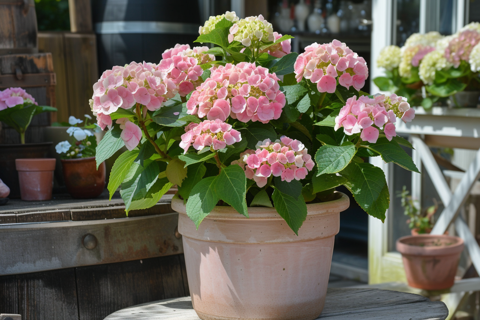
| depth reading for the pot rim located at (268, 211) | 129 cm |
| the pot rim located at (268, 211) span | 30 cm |
